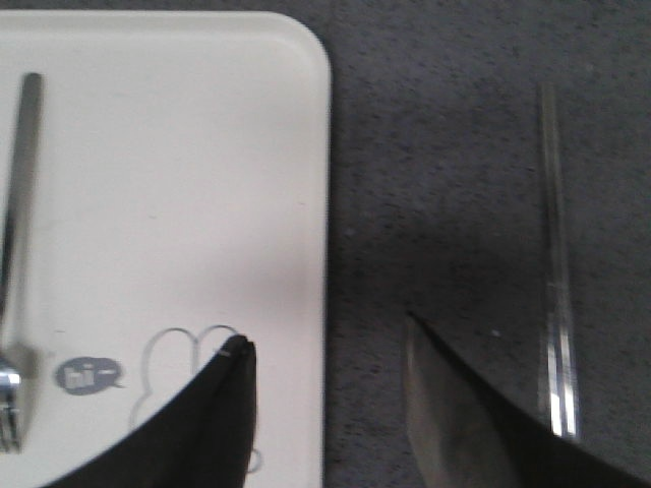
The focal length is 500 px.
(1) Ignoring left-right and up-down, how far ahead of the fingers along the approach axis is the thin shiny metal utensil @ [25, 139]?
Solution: approximately 15.1 centimeters
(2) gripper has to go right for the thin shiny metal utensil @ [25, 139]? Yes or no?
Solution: no
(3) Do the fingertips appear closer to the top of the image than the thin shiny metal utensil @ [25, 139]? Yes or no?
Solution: no
